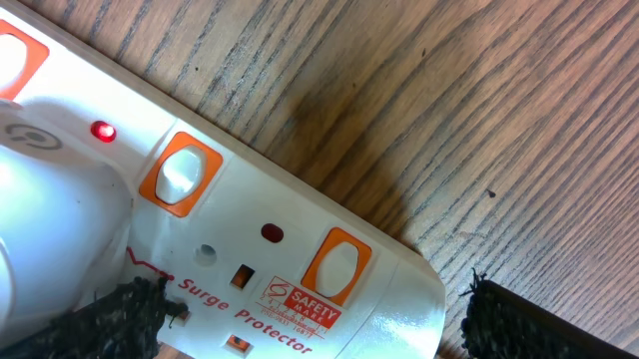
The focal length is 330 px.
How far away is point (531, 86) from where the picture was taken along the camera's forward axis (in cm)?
11.2

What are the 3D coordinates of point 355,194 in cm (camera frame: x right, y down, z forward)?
(1.4, 0.6, 12.0)

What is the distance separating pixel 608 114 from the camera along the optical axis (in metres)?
0.115

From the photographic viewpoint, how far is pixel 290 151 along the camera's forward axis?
0.116 m

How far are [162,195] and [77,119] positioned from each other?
0.100 feet

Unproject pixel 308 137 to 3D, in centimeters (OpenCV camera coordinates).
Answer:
(-0.3, -1.5, 11.4)

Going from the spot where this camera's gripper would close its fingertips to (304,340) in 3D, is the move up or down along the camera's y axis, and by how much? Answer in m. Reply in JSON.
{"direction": "down", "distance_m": 0.018}

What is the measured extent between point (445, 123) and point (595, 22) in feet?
0.192

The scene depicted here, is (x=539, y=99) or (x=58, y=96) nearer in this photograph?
(x=58, y=96)

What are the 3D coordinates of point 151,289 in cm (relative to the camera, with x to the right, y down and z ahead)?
(-4.6, 3.1, 9.0)

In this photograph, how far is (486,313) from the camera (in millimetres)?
86

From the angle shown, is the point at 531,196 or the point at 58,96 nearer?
the point at 58,96

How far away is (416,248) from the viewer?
0.126 metres

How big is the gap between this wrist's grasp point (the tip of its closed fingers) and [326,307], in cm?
1.1

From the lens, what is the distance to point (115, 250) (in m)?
0.083

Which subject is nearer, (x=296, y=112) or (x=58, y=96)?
(x=58, y=96)

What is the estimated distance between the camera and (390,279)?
0.104 metres

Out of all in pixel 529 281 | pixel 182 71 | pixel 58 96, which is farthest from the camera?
pixel 529 281

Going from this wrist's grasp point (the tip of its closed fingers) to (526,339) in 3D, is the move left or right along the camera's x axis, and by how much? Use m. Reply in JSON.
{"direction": "right", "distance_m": 0.047}

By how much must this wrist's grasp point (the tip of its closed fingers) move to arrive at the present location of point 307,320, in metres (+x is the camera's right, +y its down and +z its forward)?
(-0.003, 0.011, 0.009)

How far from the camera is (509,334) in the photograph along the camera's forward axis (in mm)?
77

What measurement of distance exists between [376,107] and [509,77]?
0.155 feet

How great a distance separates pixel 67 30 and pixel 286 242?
0.100m

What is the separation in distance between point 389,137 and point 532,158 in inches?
2.13

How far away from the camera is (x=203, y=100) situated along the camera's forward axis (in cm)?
11.1

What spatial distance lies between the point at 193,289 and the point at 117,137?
0.051 m

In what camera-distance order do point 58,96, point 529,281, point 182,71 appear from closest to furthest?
point 58,96, point 182,71, point 529,281
